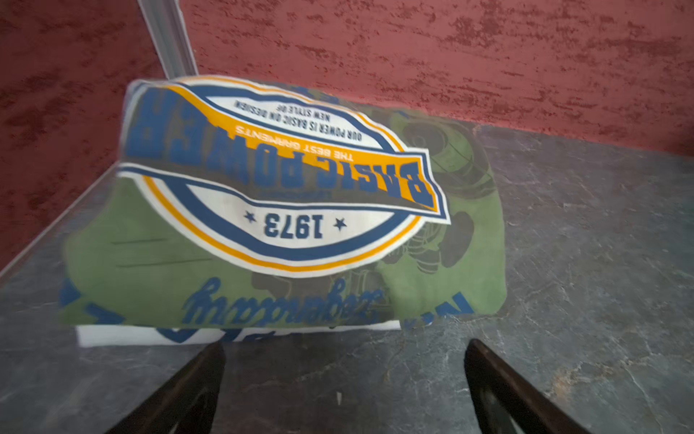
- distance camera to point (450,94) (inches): 15.9
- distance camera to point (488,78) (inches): 15.0
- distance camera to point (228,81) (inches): 6.1
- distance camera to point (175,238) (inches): 4.3
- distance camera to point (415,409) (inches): 6.0
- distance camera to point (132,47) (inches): 12.2
